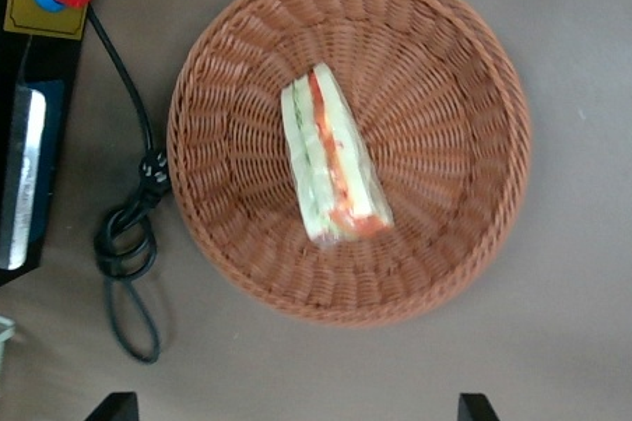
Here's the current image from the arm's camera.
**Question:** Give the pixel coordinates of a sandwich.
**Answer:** (332, 157)

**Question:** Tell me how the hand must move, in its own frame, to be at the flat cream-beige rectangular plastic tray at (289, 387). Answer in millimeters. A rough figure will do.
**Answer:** No flat cream-beige rectangular plastic tray in view, so I can't say.

